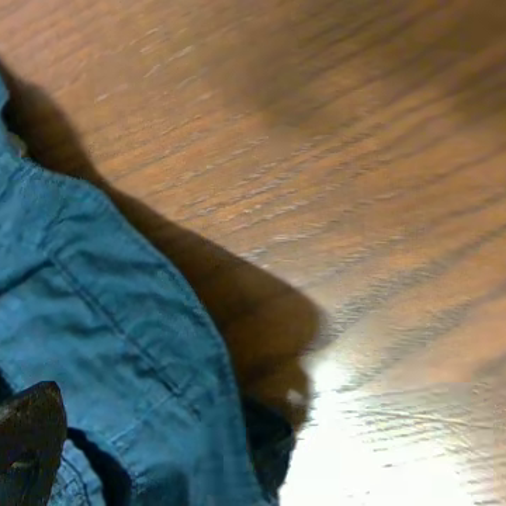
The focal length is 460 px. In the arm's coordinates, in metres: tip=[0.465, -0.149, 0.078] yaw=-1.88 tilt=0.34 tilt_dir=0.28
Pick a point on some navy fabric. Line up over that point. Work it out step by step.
Navy fabric: pixel (11, 293)
Where the gripper would land: (331, 309)
Error right in the image ≈ -0.138 m
Error up in the image ≈ 0.001 m
Image right, in the arm's axes = (cos(yaw), sin(yaw)) = (cos(-1.88), sin(-1.88)) = (-0.304, -0.953)
Image up, in the arm's axes = (-sin(yaw), cos(yaw)) = (0.953, -0.304)
Move = error right * image right + error up * image up = -0.138 * (-0.304, -0.953) + 0.001 * (0.953, -0.304) = (0.043, 0.131) m
Goal = tip + move = (0.465, -0.149) + (0.043, 0.131) = (0.508, -0.018) m
Length of the move = sqrt(0.043^2 + 0.131^2) = 0.138 m
Lined up before moving (within 0.02 m)? 0.138 >= 0.02, so no
